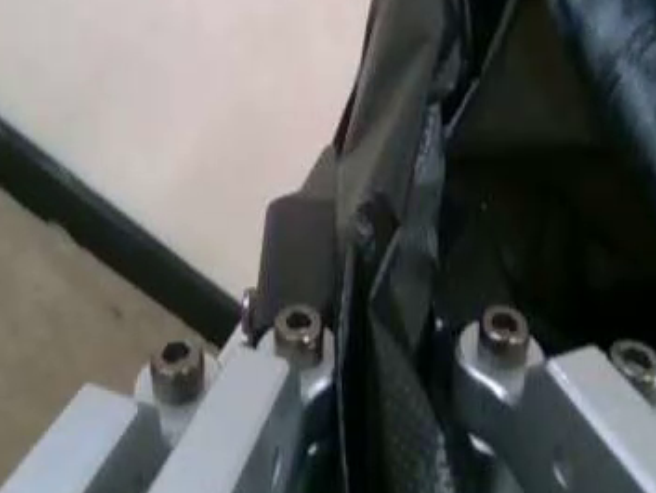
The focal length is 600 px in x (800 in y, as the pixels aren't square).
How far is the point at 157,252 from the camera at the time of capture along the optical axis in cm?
54.7

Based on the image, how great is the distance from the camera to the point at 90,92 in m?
0.48

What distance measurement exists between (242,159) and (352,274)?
0.40 m

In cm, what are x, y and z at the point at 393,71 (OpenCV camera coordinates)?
(1.4, -2.8, 12.7)

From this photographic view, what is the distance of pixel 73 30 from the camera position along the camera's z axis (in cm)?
44.9

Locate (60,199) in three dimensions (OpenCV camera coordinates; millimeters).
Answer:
(-238, -31, 525)

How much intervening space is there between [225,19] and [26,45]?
166 mm

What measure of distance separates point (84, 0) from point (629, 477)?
45.4cm

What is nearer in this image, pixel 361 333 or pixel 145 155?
pixel 361 333

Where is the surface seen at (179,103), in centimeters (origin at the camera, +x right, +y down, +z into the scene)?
(-11.9, -8.6, 47.3)

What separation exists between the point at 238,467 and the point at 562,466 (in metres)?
0.04

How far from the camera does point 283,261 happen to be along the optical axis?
110 millimetres

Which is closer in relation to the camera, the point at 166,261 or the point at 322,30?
the point at 322,30

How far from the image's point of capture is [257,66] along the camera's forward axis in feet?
1.47

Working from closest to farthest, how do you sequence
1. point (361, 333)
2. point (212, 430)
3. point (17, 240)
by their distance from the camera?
1. point (212, 430)
2. point (361, 333)
3. point (17, 240)

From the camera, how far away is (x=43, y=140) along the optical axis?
50.4cm

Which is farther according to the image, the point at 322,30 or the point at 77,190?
the point at 77,190

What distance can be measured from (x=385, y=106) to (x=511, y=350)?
4.7cm

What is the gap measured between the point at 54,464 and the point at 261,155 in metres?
0.42

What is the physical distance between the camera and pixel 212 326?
579mm

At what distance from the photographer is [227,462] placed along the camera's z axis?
0.07 metres

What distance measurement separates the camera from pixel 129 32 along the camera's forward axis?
44.6 centimetres

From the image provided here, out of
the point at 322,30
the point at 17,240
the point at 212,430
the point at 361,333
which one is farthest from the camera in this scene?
the point at 17,240
